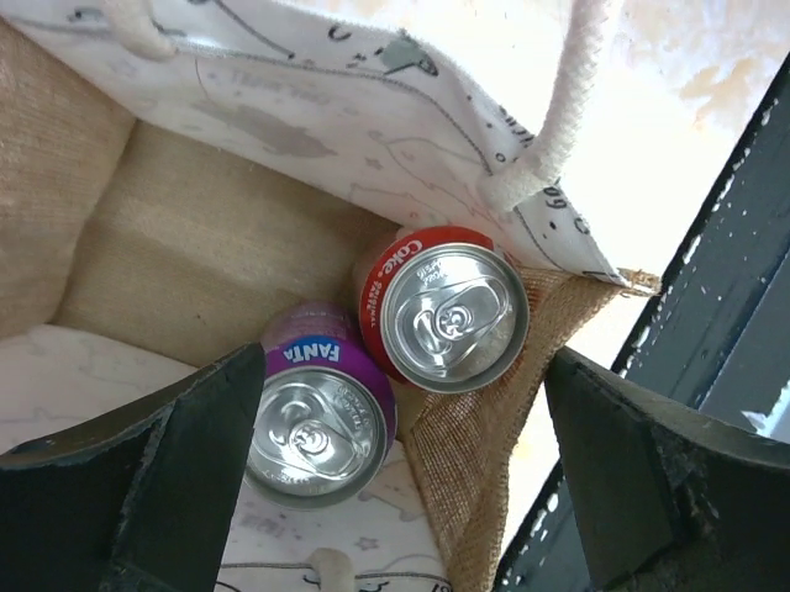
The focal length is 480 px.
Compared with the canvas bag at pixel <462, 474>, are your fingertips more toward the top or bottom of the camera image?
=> Top
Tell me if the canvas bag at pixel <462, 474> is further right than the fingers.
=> Yes
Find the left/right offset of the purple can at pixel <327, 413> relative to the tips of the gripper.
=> 2.7 centimeters left
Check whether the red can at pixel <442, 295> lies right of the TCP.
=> Yes
